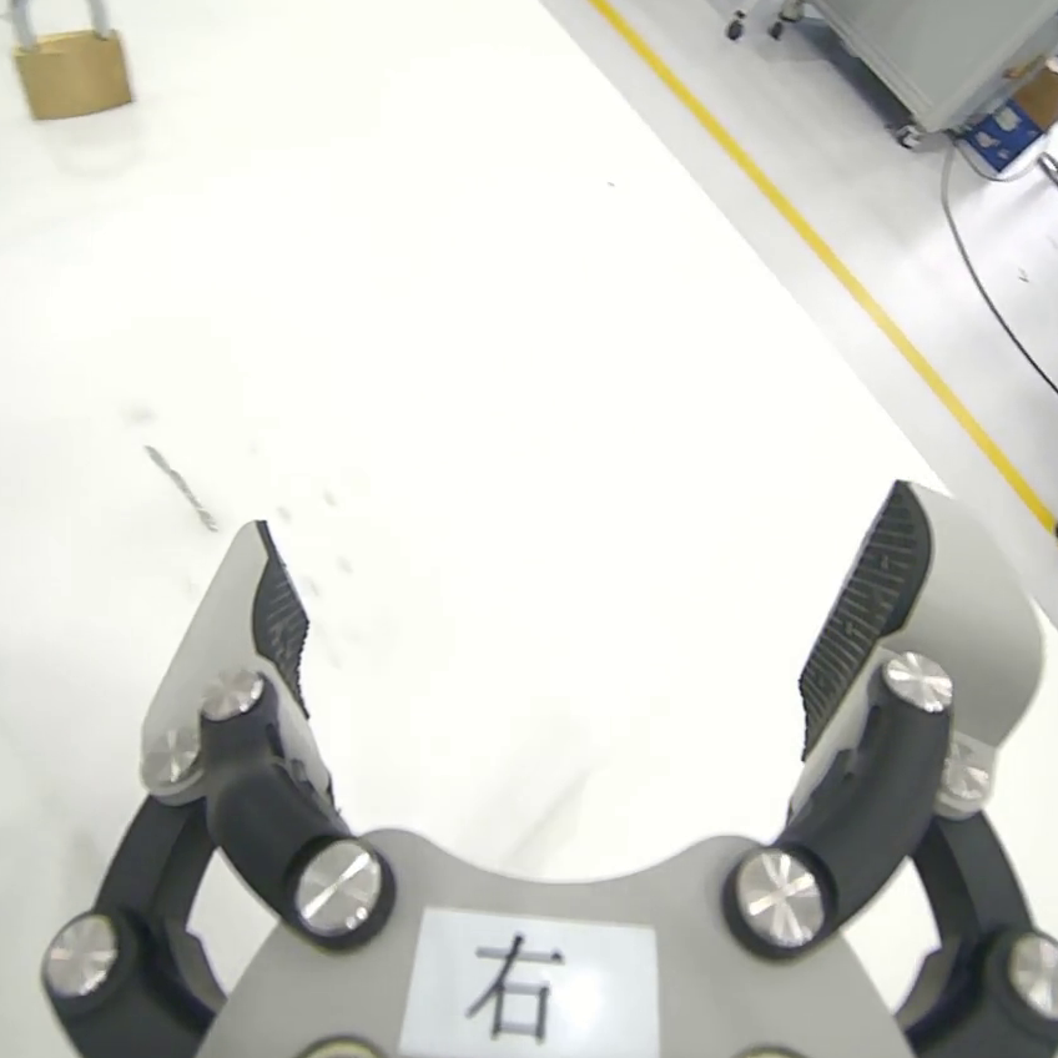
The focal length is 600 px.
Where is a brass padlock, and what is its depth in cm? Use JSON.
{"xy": [72, 75], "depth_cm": 24.5}
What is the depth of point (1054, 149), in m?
2.729
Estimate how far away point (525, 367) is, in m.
0.282
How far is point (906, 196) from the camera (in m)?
1.981
